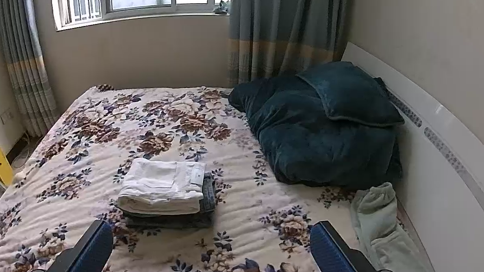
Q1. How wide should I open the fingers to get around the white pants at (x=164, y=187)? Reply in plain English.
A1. Measured across, the white pants at (x=164, y=187) comes to 27.2 centimetres.

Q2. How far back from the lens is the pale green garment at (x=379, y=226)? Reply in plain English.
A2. Relative to the camera, the pale green garment at (x=379, y=226) sits at a depth of 80.6 centimetres.

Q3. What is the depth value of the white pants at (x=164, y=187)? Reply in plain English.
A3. The white pants at (x=164, y=187) sits 83.1 centimetres from the camera.

